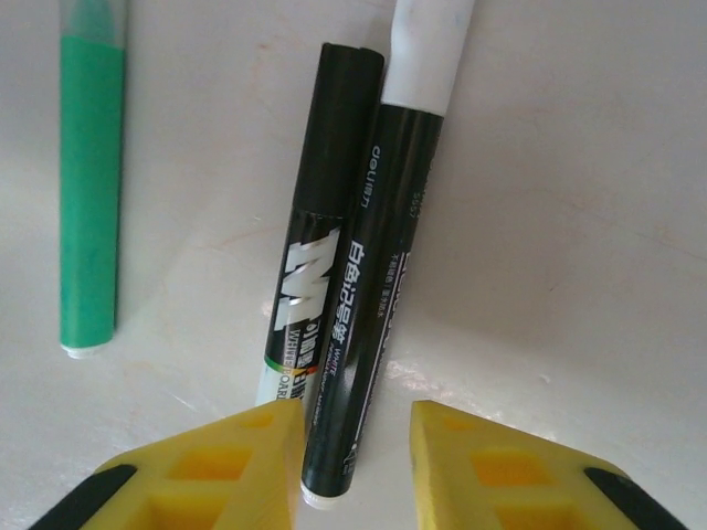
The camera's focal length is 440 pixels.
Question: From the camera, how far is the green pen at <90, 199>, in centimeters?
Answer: around 13.0 centimeters

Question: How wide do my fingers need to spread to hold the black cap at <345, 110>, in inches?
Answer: around 0.6 inches

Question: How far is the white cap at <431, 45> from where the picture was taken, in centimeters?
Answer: around 9.0 centimeters

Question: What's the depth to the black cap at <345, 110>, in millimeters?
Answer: around 99 millimeters

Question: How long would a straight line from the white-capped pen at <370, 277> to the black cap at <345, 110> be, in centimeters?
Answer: around 3.9 centimeters

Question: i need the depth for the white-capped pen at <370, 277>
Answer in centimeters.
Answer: around 10.5 centimeters

